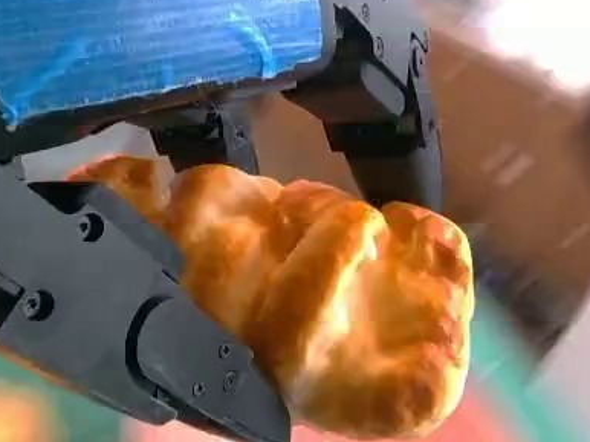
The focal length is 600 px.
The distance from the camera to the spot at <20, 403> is 14.3 in.
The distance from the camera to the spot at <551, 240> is 64.3 in.
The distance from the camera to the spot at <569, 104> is 63.1 in.
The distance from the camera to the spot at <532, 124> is 66.3 in.
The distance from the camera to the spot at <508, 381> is 22.1 in.
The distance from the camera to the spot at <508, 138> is 68.7 in.
